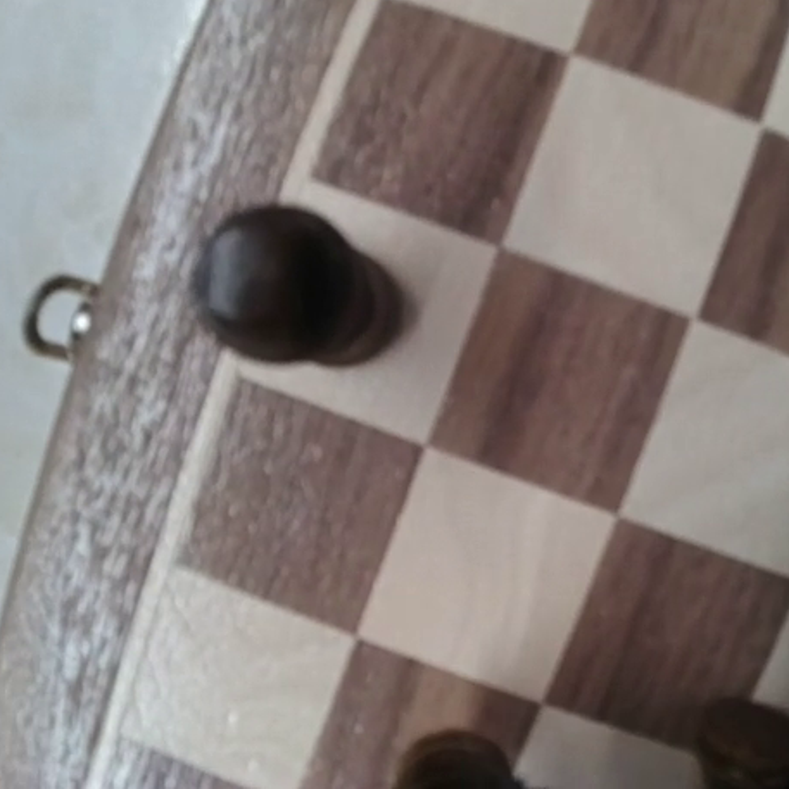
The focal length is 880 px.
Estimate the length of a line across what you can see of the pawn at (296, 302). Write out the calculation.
Actual size ≈ 1.4 cm
Edge pixels: (293, 359), (302, 211)
Size in the image = √((302 − 293)² + (359 − 211)²) = 148 px
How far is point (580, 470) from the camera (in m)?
0.126
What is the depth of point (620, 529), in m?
0.126
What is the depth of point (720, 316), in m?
0.124
